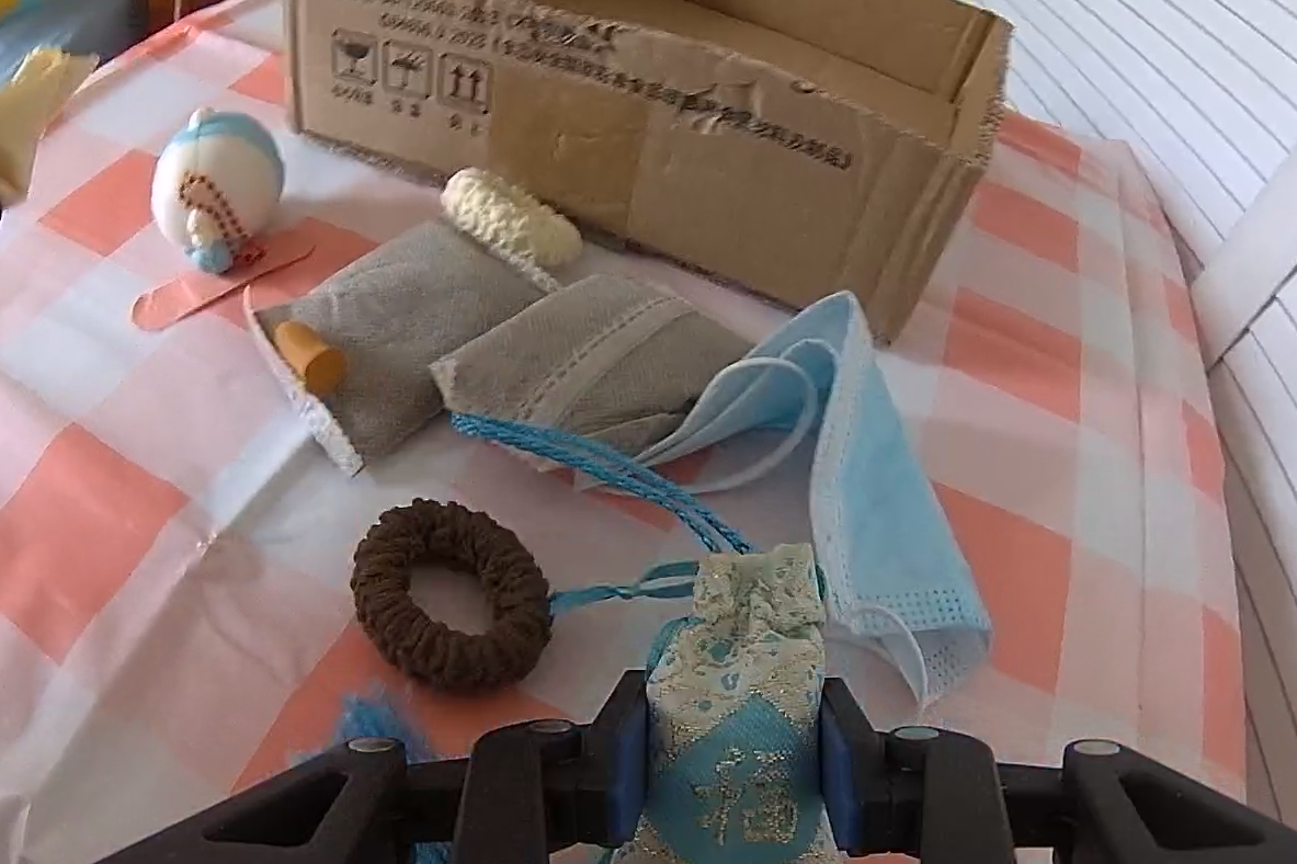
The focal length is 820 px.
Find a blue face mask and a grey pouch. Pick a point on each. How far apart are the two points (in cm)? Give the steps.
Blue face mask: pixel (900, 587), depth ≈ 18.4 cm
Grey pouch: pixel (424, 290), depth ≈ 20.8 cm
Offset across the image ≈ 14.6 cm
Depth offset = 20.8 - 18.4 = 2.4 cm
Straight-line distance = √(offset across the image² + depth offset²) = √(14.6² + 2.4²) = 14.8 cm
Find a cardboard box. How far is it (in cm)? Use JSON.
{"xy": [748, 102], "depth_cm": 21.0}
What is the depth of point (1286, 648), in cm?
32.0
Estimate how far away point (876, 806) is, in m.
0.100
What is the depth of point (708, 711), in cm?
13.2
